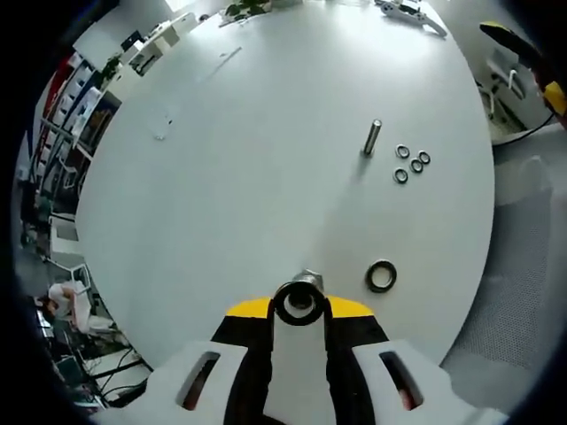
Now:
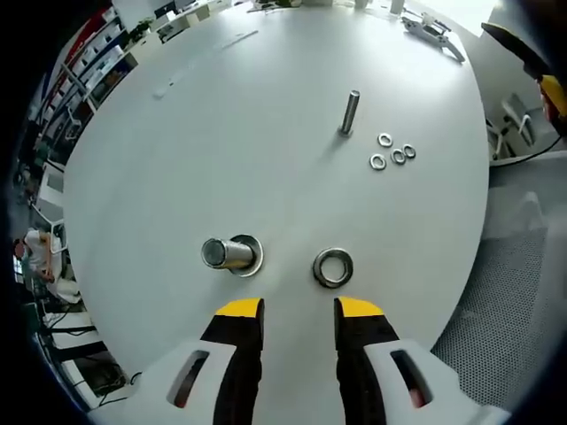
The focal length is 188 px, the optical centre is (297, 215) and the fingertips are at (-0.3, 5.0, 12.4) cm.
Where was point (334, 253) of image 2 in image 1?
[380, 263]
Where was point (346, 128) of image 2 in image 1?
[369, 149]
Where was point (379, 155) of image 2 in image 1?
[400, 167]
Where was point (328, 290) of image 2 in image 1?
[378, 293]
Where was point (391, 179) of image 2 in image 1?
[413, 189]
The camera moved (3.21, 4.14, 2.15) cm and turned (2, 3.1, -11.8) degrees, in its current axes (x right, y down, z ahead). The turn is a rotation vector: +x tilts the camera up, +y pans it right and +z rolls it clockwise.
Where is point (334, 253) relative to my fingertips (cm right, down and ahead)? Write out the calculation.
Match in image 1: (380, 263)
Lens distortion: too large to triangulate
Depth by eye ≈ 16.4 cm
Right of the camera = (x - centre x) × depth / focal length = (334 - 297) × 16.4 / 188 = 3.2 cm
Down from the camera = (y - centre y) × depth / focal length = (253 - 215) × 16.4 / 188 = 3.3 cm
From the fingertips = (right, down, depth) - fingertips = (3.2, 3.3, 16.4) - (-0.3, 5.0, 12.4) = (3.5, -1.7, 4.0) cm
Between the fingers? no
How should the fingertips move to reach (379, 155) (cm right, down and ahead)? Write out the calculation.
Match in image 1: (400, 167)
Lens distortion: too large to triangulate
Depth by eye ≈ 18.7 cm
Right of the camera ≈ 9.1 cm
Down from the camera ≈ -6.7 cm
From the fingertips = (right, down, depth) - fingertips = (9.1, -6.7, 18.7) - (-0.3, 5.0, 12.4) = (9.4, -11.7, 6.3) cm
Between the fingers? no
